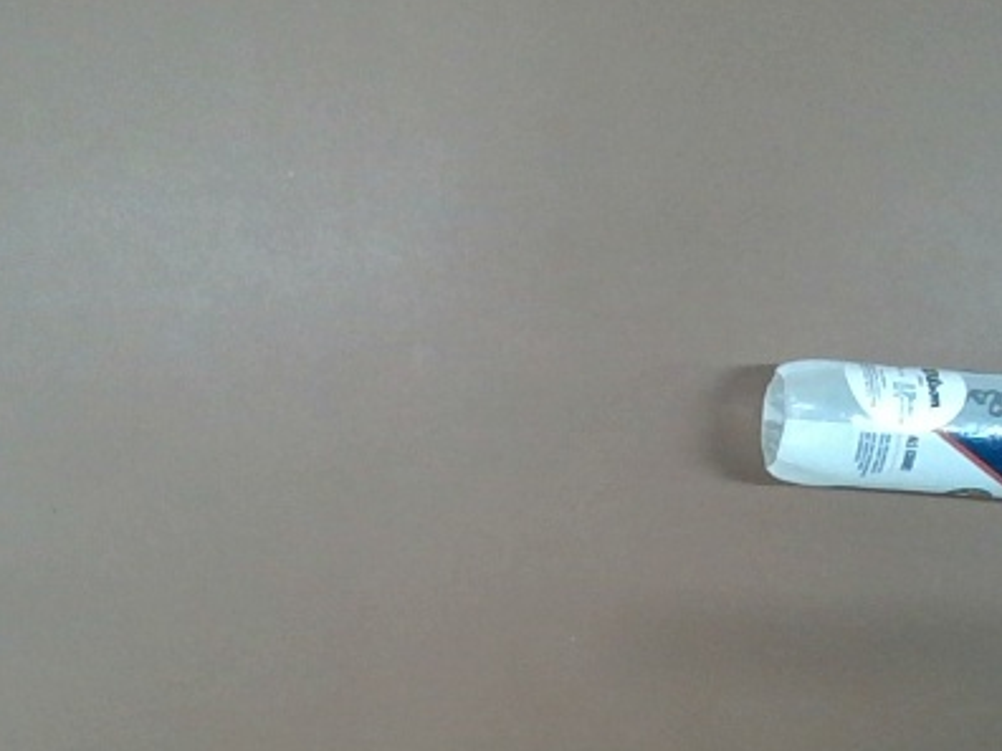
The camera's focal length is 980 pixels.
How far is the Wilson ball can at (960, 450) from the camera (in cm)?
57.5
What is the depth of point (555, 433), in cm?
63.4
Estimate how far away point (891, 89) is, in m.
0.599
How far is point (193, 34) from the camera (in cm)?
60.7
